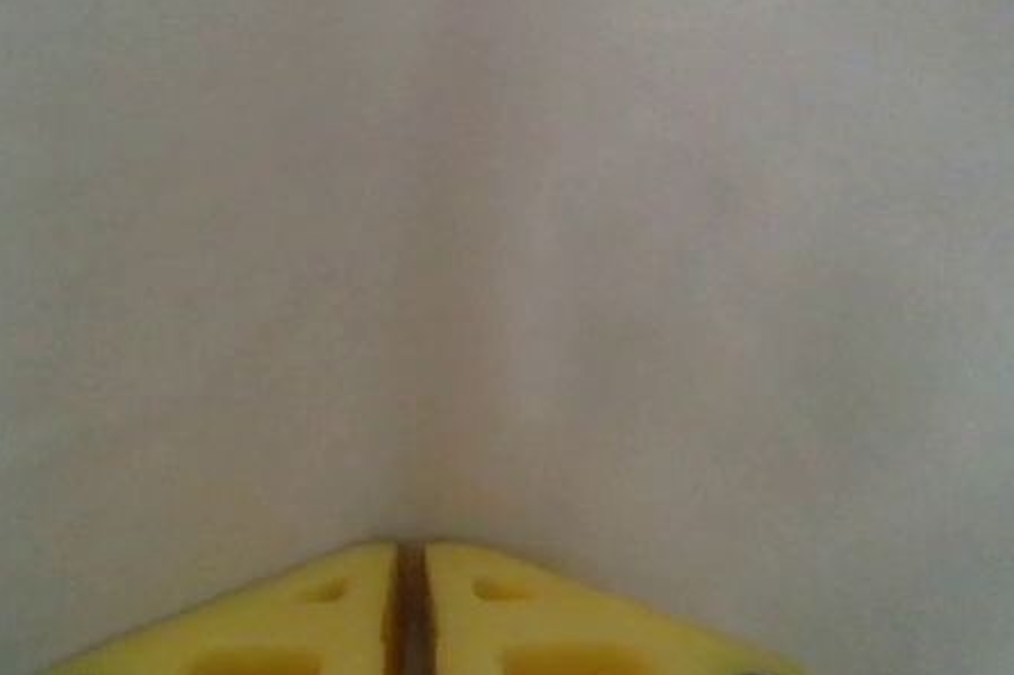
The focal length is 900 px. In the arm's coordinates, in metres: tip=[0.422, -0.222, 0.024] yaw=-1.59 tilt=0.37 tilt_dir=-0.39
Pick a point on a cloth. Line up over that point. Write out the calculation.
Cloth: at (417, 114)
Where the gripper would land: (407, 581)
Error right in the image ~ 0.001 m
Error up in the image ~ 0.049 m
Image right, in the arm's axes = (cos(yaw), sin(yaw)) = (cos(-1.59), sin(-1.59)) = (-0.019, -1.000)
Image up, in the arm's axes = (-sin(yaw), cos(yaw)) = (1.000, -0.019)
Move = error right * image right + error up * image up = 0.001 * (-0.019, -1.000) + 0.049 * (1.000, -0.019) = (0.049, -0.002) m
New position = tip + move = (0.422, -0.222) + (0.049, -0.002) = (0.471, -0.224) m
Distance to move = sqrt(0.049**2 + (-0.002)**2) = 0.049 m
Lined up already (within 0.02 m)? 0.049 >= 0.02, so no
